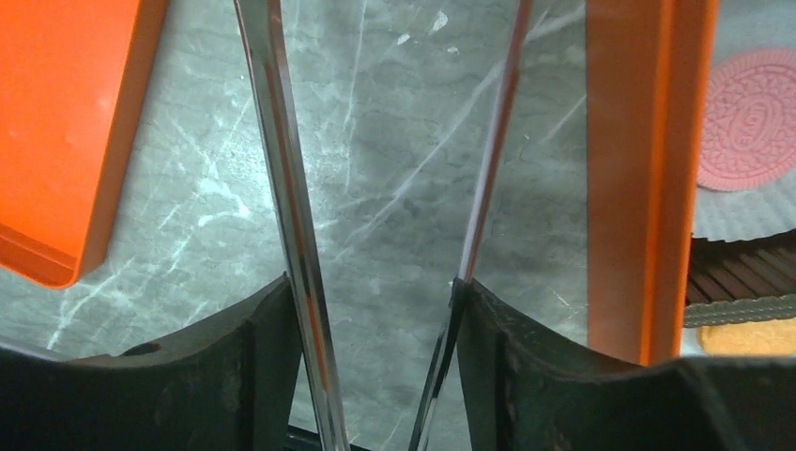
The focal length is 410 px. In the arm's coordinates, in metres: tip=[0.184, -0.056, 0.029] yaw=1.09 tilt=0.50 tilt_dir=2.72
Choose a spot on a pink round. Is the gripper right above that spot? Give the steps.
Pink round: pixel (747, 155)
Going straight down, the gripper lands at: (384, 247)
Offset right in the picture ≈ 0.121 m
Offset up in the picture ≈ 0.045 m
Picture right, in the arm's axes = (cos(yaw), sin(yaw)) = (cos(1.09), sin(1.09)) = (0.462, 0.887)
Picture up, in the arm's axes = (-sin(yaw), cos(yaw)) = (-0.887, 0.462)
Move = offset right × picture right + offset up × picture up = 0.121 × (0.462, 0.887) + 0.045 × (-0.887, 0.462) = (0.016, 0.128) m
Goal = tip + move = (0.184, -0.056) + (0.016, 0.128) = (0.200, 0.072) m
Distance to move = √(0.016² + 0.128²) = 0.129 m
Lined up (within 0.02 m)? 0.129 ≥ 0.02, so no
